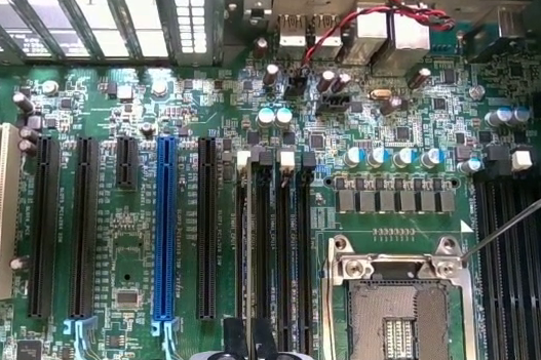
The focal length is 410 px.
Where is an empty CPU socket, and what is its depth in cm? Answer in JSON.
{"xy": [399, 321], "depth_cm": 19.9}
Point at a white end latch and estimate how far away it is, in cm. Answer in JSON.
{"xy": [244, 157], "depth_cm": 19.3}
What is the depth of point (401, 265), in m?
0.203
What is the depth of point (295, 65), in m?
0.216
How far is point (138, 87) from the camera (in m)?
0.216
